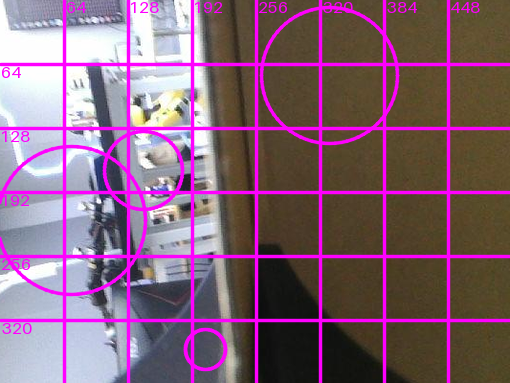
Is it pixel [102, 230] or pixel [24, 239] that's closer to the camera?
Pixel [102, 230].
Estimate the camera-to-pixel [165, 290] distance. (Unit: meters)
1.60 m.
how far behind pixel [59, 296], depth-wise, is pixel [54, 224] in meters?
0.72 m.
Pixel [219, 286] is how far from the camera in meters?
0.09 m.
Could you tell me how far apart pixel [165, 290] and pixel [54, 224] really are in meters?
3.03 m.
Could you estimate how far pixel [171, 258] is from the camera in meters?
1.82 m.
